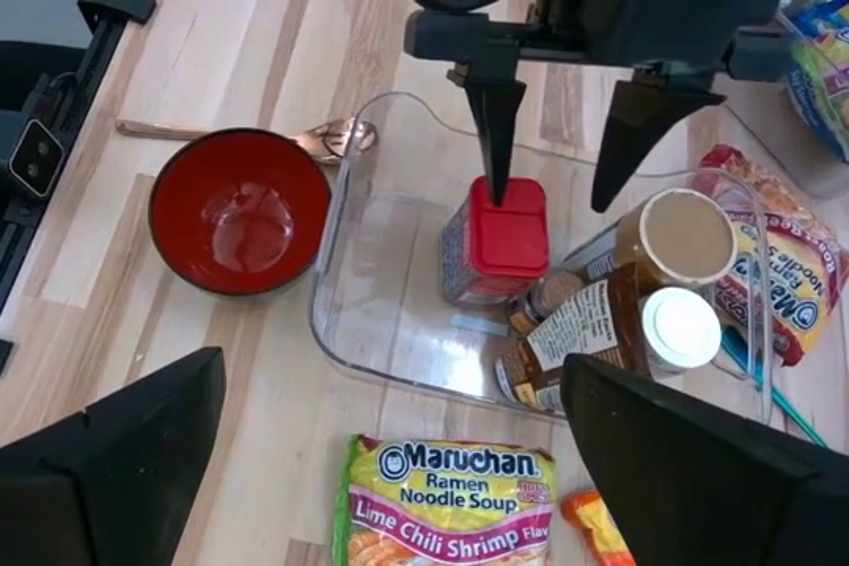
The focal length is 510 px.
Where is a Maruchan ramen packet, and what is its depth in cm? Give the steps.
Pixel: (445, 502)
Edges: (338, 500), (553, 513)
Size in pixels = sqrt((553 - 338)^2 + (513 - 500)^2) = 215 px
Physical size: about 12.9 cm
Depth = focal length * physical size / size in pixels = 510 * 12.9 / 215 = 30.6 cm
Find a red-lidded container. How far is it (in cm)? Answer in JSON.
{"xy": [494, 238], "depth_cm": 31.0}
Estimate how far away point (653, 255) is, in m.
0.28
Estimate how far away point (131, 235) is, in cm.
38.0
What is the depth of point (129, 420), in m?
0.07
